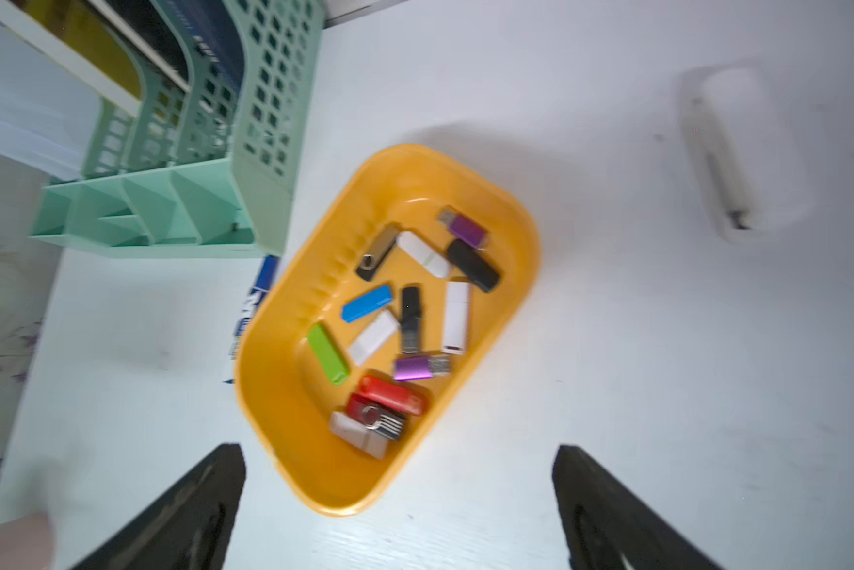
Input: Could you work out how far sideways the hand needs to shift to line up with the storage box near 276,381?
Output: left 0.104 m
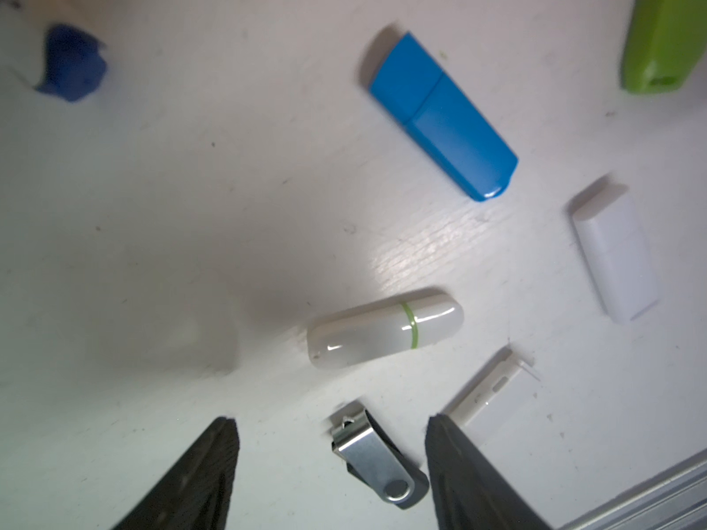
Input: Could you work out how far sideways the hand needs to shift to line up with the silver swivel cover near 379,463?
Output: right 0.018 m
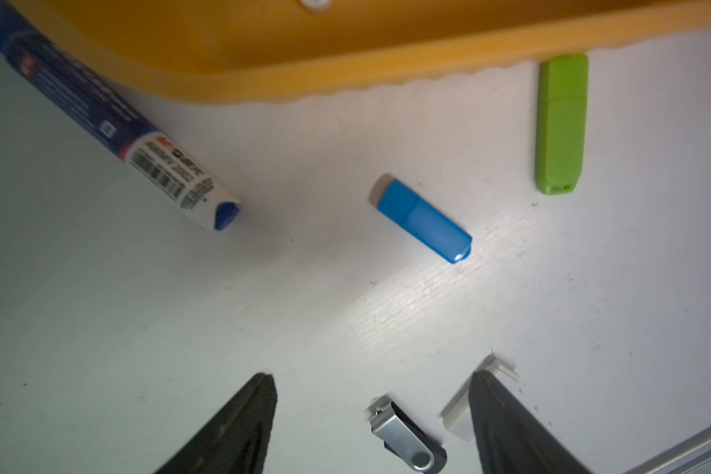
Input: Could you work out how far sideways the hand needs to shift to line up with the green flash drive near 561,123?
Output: right 0.084 m
